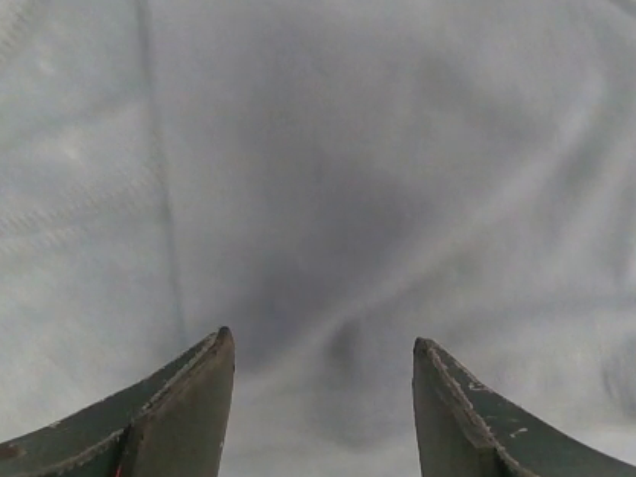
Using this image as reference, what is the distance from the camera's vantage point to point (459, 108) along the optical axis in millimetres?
181

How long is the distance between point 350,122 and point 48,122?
0.272 ft

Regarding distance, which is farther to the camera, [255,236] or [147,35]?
[255,236]

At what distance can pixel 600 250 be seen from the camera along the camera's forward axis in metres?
0.206

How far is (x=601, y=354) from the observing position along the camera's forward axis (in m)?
0.227

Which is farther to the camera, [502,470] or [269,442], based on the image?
[269,442]

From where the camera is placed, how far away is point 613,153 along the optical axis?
0.190 metres

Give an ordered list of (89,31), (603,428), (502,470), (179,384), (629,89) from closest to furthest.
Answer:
(502,470) < (179,384) < (89,31) < (629,89) < (603,428)

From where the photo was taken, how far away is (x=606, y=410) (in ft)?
0.783

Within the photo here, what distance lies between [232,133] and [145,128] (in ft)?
0.078

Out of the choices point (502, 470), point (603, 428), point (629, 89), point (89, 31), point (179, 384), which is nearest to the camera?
point (502, 470)

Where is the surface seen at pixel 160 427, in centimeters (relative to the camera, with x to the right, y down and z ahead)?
(-2.5, 3.0, 9.4)

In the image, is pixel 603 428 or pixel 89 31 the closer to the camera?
pixel 89 31

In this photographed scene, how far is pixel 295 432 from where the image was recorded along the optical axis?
217mm

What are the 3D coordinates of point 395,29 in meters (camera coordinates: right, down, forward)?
(0.022, -0.058, 0.169)

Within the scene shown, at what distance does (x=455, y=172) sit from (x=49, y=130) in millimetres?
118

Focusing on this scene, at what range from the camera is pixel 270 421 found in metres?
0.214

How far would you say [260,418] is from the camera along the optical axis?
0.213 m

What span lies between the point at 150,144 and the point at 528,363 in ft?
0.512

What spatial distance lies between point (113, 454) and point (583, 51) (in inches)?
6.70

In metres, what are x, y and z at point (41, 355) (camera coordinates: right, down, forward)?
(-0.088, 0.037, 0.191)

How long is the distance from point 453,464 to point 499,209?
119 mm

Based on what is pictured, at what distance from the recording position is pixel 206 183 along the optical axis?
0.178 m
